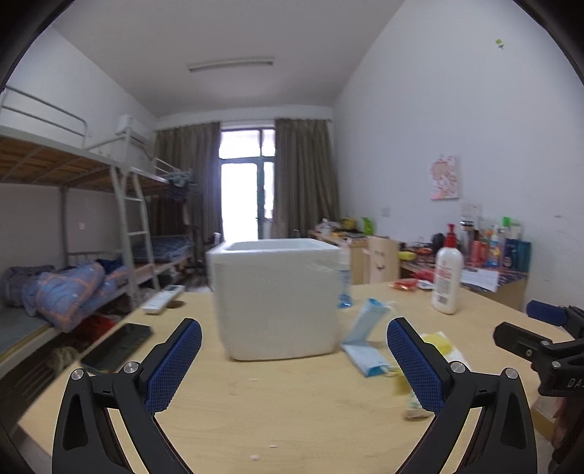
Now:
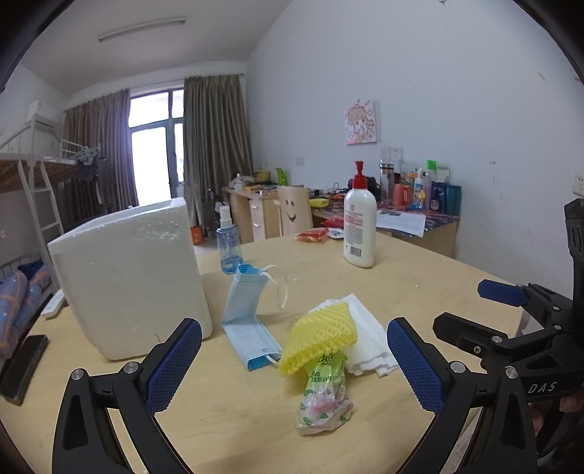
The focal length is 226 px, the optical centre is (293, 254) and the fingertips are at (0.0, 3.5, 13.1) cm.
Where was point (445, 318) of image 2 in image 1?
[503, 327]
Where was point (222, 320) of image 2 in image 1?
[343, 341]
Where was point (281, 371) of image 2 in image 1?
[391, 379]
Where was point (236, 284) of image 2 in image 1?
[365, 312]
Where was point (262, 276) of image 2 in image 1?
[385, 308]
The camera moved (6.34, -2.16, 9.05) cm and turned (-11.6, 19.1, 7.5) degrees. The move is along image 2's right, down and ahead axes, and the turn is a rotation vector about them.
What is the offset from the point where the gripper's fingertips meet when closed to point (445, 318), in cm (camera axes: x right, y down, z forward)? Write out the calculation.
In image 1: (503, 327)
Lens distortion: too large to triangulate
Depth by eye ≈ 11.4 cm
Right of the camera ≈ 9.5 cm
Down from the camera ≈ 4.1 cm
From the fingertips = (right, down, depth) - fingertips = (9.5, 4.1, 11.4) - (0.0, 3.5, 13.1) = (9.5, 0.6, -1.7) cm
Is that point where the fingertips would close? no
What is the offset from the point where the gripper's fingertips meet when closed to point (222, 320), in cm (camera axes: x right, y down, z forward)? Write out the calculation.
In image 1: (343, 341)
Lens distortion: too large to triangulate
Depth by eye ≈ 26.5 cm
Right of the camera ≈ -8.9 cm
Down from the camera ≈ 8.4 cm
From the fingertips = (right, down, depth) - fingertips = (-8.9, 8.4, 26.5) - (0.0, 3.5, 13.1) = (-8.9, 4.9, 13.4) cm
Is that point where the fingertips would close? no
